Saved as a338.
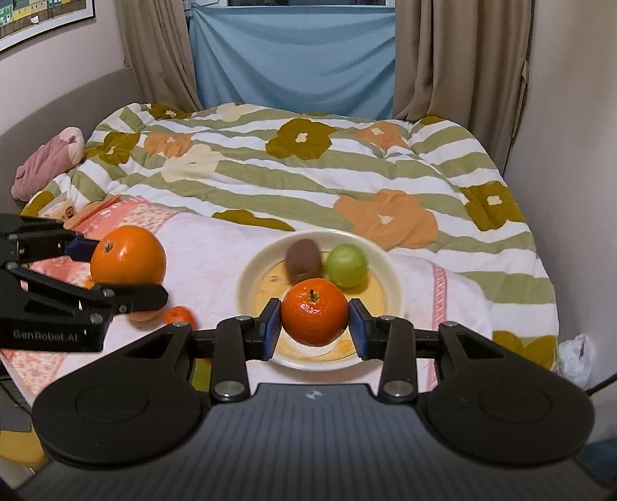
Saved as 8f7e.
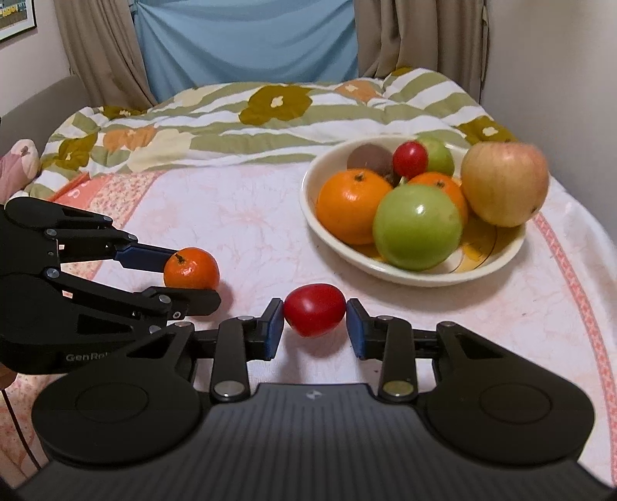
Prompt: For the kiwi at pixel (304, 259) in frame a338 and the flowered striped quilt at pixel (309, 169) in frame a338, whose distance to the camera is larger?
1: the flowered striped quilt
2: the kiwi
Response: 1

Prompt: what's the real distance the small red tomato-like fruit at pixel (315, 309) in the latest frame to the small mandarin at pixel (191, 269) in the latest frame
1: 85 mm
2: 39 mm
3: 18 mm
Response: 1

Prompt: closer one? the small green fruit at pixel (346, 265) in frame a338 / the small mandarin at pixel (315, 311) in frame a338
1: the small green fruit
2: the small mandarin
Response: 2

